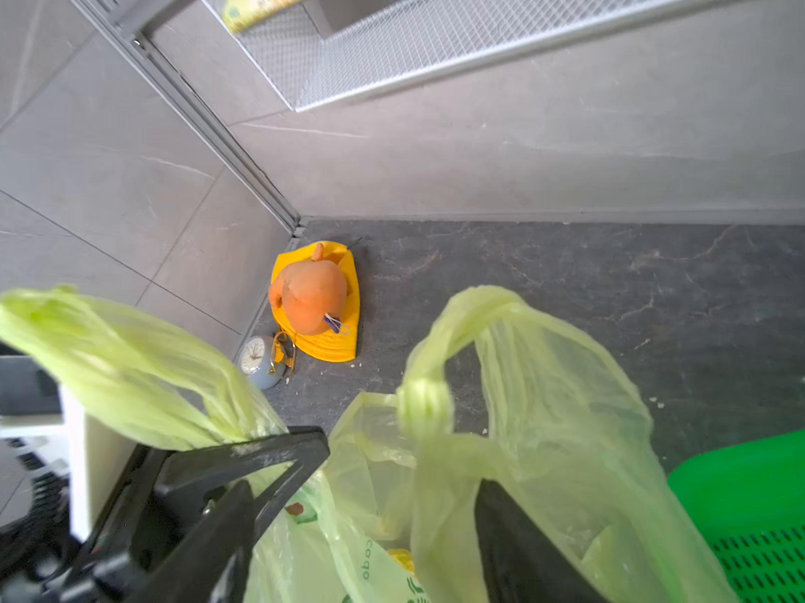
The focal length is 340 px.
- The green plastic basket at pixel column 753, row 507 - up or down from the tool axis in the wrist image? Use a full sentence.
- To face the green plastic basket at pixel column 753, row 507 head-on, the arm should shift in its camera frame down.
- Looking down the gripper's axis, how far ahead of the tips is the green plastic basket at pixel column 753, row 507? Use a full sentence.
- The axial distance from the jaws to the green plastic basket at pixel column 753, row 507 is 10.7 cm.
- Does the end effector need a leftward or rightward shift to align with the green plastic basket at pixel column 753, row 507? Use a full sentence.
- From the hand's current position, the green plastic basket at pixel column 753, row 507 is to the right.
